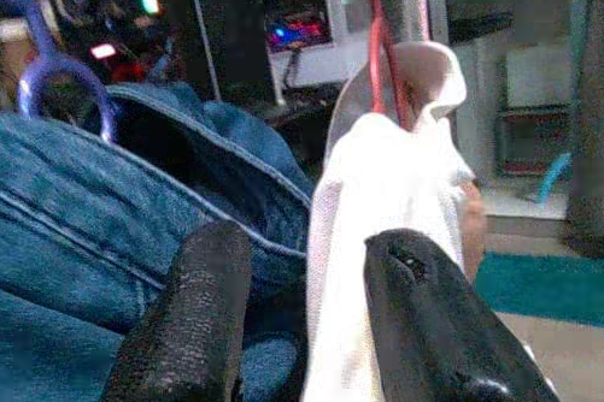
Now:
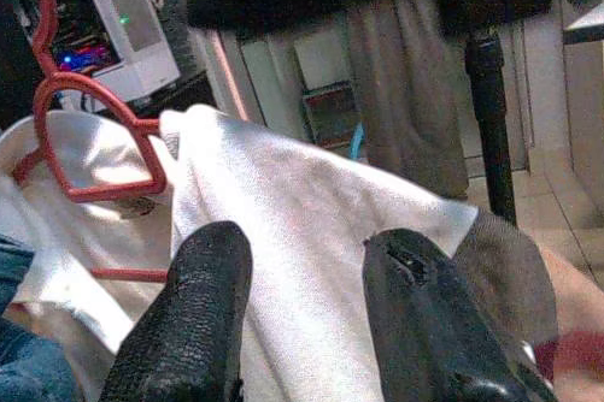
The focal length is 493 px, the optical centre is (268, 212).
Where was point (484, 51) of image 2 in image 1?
out of view
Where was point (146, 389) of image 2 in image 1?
on the gripper
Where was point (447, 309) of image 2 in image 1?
on the gripper
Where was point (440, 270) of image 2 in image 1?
on the gripper
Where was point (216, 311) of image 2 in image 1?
on the gripper
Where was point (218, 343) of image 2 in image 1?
on the gripper
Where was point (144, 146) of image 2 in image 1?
moved
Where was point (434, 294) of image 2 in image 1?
on the gripper
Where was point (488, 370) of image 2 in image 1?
on the gripper
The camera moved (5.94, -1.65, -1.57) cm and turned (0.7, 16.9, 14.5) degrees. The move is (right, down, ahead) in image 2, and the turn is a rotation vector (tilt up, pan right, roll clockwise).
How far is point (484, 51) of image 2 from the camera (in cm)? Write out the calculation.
Match in image 1: out of view, so can't triangulate
Depth by eye: about 46.0 cm
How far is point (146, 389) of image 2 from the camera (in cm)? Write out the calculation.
Match in image 1: it moves with the camera, so can't triangulate
Depth by eye: about 5.8 cm
